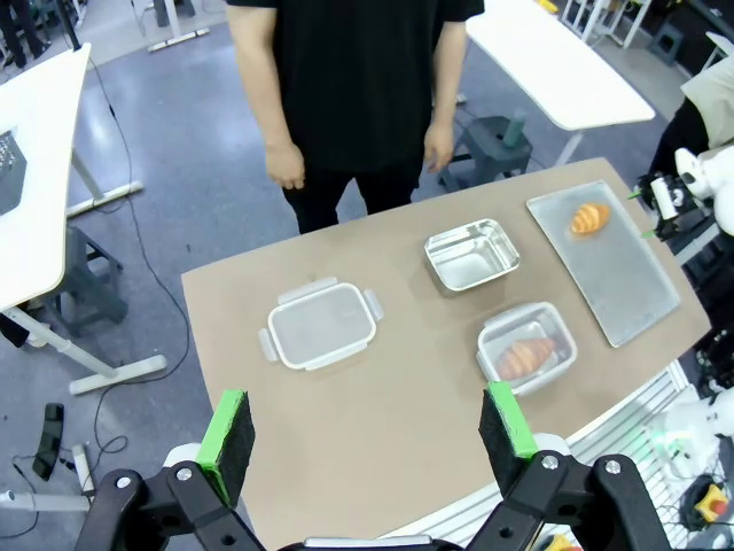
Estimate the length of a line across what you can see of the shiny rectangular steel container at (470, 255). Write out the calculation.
Actual span: about 12.6 cm
Opposite edges: (462, 226), (483, 282)
Apparent span = sqrt((483 - 462)^2 + (282 - 226)^2) = 60 px
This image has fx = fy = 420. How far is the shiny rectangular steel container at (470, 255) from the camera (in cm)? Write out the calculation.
Distance = focal length * actual span / apparent span = 420 * 12.6 / 60 = 88.2 cm
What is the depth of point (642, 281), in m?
0.89
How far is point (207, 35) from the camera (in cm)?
269.9
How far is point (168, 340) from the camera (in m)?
1.64
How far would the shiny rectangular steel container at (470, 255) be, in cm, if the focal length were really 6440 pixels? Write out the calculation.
Distance = focal length * actual span / apparent span = 6440 * 12.6 / 60 = 1352.4 cm
